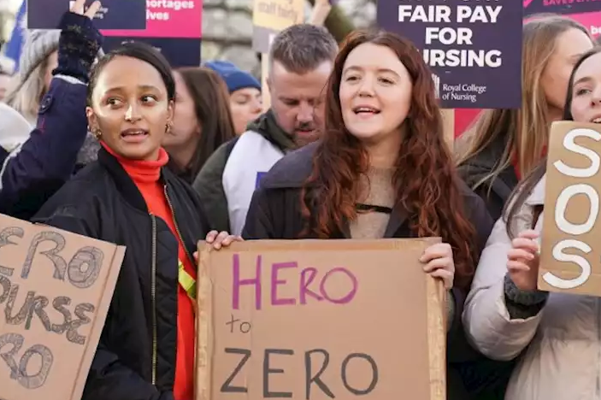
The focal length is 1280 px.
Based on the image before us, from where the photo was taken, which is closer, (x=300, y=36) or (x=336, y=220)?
(x=336, y=220)

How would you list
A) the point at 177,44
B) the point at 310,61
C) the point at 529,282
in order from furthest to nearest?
the point at 177,44 > the point at 310,61 > the point at 529,282

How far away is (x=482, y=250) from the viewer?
12.5 feet

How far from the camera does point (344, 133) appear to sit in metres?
3.86

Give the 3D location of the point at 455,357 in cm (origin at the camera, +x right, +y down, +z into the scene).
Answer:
(45, 46, 375)

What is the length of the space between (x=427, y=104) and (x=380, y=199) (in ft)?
1.07

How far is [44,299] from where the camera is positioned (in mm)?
3361

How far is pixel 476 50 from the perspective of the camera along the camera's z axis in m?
4.69

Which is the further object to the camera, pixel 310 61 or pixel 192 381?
pixel 310 61

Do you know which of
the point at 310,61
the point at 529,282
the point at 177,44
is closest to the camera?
the point at 529,282

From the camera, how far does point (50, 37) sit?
5.06 metres

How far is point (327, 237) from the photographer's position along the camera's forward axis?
3.71 meters

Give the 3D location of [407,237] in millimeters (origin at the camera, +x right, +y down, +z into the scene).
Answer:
(305, 106, 3678)

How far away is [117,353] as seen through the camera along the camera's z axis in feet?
11.5

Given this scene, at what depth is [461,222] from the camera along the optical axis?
3.73 m

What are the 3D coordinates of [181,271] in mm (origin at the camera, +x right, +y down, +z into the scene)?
(-340, 204, 3652)

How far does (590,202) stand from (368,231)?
705 millimetres

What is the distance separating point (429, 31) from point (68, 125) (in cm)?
154

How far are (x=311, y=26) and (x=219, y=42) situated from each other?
10.5 meters

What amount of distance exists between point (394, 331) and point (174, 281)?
0.62 meters

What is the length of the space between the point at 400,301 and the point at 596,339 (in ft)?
1.75

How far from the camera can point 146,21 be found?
527cm

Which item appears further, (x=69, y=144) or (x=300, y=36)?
(x=300, y=36)
